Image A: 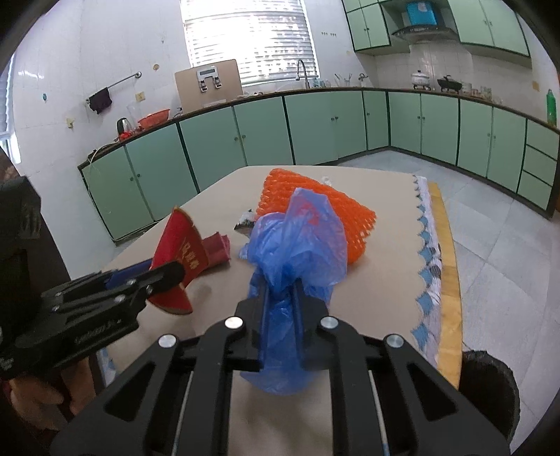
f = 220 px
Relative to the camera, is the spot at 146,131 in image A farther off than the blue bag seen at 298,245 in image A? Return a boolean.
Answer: true
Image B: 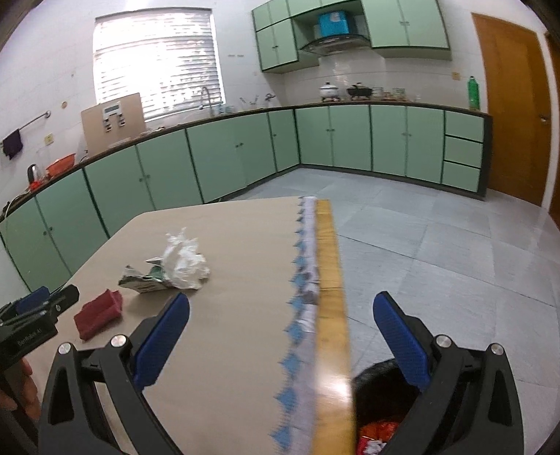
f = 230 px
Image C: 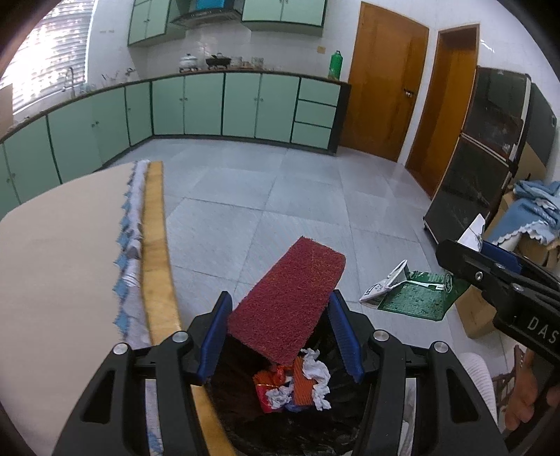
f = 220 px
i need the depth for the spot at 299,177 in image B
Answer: 233.7 cm
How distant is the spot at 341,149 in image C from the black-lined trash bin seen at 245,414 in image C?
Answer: 248.4 cm
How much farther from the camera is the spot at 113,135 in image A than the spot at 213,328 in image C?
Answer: 131.3 cm
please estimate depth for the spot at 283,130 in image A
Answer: 167.6 cm
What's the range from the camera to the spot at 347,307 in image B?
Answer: 81.7 cm
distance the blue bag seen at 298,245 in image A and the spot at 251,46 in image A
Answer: 243.4 cm
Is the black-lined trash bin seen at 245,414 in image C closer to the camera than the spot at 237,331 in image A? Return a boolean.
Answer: false
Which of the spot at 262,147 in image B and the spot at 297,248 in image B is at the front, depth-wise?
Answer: the spot at 297,248 in image B
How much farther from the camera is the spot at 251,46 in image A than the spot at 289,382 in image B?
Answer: 144.4 cm
